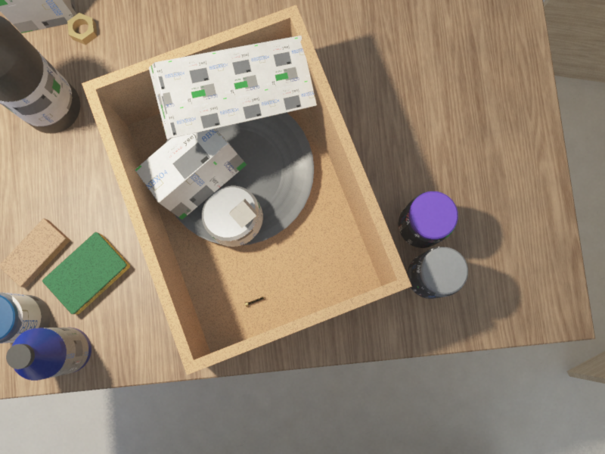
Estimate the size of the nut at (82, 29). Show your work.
True size ≈ 4.5 cm
Endpoints: (73, 16), (91, 41)
Size in the image = √((91 - 73)² + (41 - 16)²) = 31 px
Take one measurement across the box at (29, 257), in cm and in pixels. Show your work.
True size ≈ 9.8 cm
Endpoints: (10, 278), (57, 228)
Size in the image = √((57 - 10)² + (278 - 228)²) = 69 px
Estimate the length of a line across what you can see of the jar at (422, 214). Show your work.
True size ≈ 6.9 cm
Endpoints: (410, 202), (446, 238)
Size in the image = √((446 - 410)² + (238 - 202)²) = 51 px
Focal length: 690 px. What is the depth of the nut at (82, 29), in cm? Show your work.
Depth = focal length · true size / size in the image = 690 · 4.5 / 31 = 100.2 cm
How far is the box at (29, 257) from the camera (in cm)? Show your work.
Depth = focal length · true size / size in the image = 690 · 9.8 / 69 = 98.0 cm
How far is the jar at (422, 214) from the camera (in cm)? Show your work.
Depth = focal length · true size / size in the image = 690 · 6.9 / 51 = 93.4 cm
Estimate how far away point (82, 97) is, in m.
1.067
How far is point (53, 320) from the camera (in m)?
1.021
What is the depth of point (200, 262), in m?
1.030
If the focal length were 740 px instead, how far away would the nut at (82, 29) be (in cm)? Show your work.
Depth = focal length · true size / size in the image = 740 · 4.5 / 31 = 107.4 cm
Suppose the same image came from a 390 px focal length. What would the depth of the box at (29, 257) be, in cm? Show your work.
Depth = focal length · true size / size in the image = 390 · 9.8 / 69 = 55.4 cm
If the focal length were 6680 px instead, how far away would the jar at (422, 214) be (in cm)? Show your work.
Depth = focal length · true size / size in the image = 6680 · 6.9 / 51 = 903.8 cm
